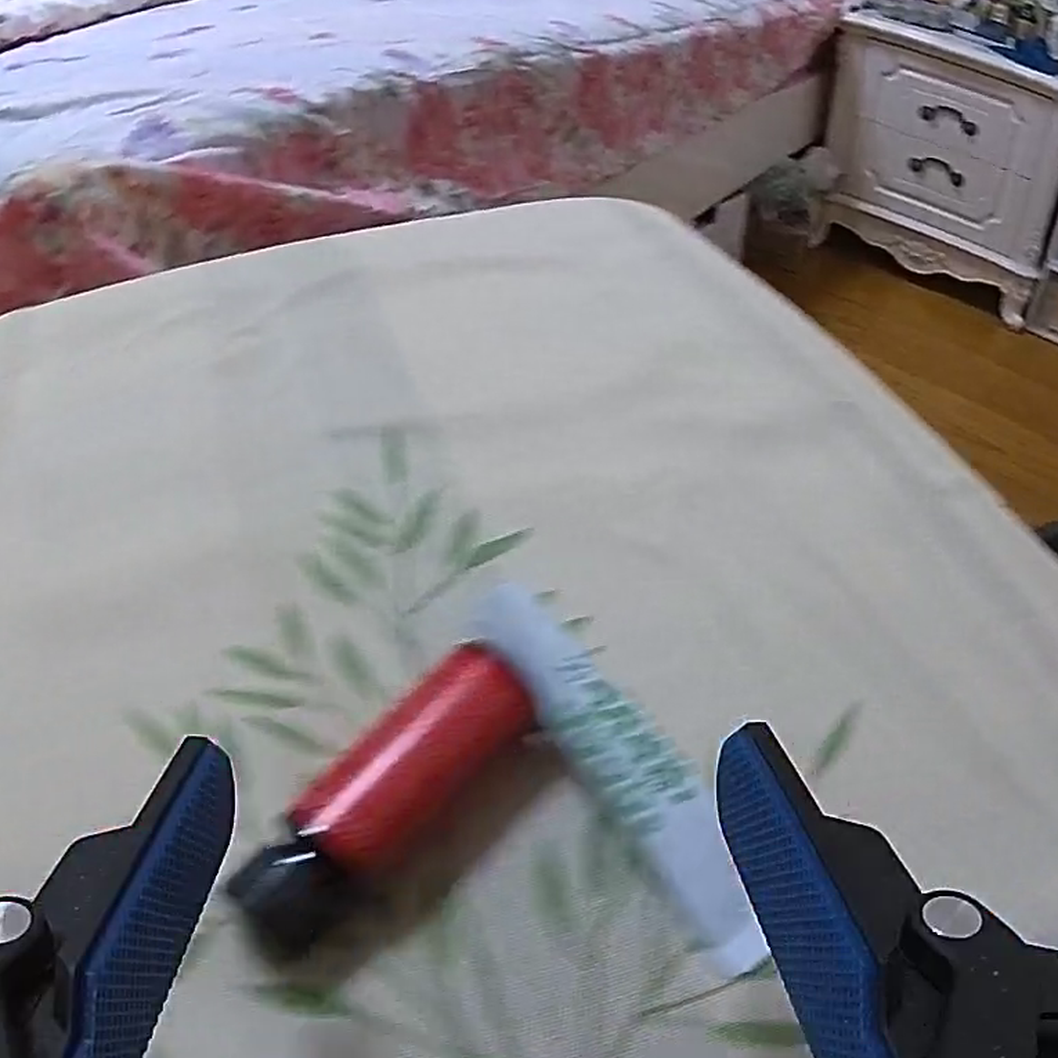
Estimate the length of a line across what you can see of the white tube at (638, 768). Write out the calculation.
Actual size ≈ 1.9 cm
Edge pixels: (597, 799), (673, 743)
Apparent size = √((673 - 597)² + (799 - 743)²) = 94 px
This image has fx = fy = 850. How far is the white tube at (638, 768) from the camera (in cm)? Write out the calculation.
Distance = focal length · actual size / apparent size = 850 · 1.9 / 94 = 17.2 cm
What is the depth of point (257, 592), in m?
0.21
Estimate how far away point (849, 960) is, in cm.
6.9
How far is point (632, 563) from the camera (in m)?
0.21
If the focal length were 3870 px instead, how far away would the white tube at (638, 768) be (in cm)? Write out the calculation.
Distance = focal length · actual size / apparent size = 3870 · 1.9 / 94 = 78.2 cm
